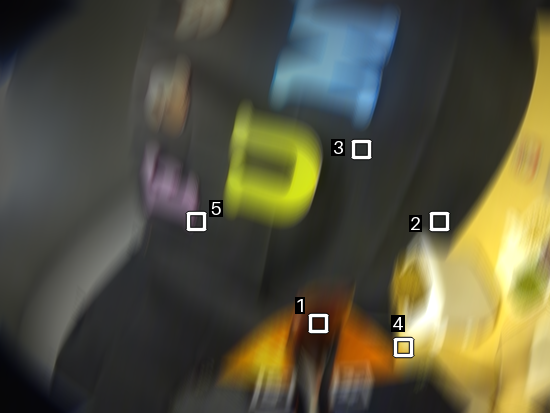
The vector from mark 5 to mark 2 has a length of 86.5 cm.
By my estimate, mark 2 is 56.9 cm from the camera.
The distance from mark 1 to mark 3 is 58.1 cm.
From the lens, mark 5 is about 89.7 cm away.
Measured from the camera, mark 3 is 58.0 cm away.
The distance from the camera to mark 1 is 9.0 cm.
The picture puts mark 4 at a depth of 58.8 cm.
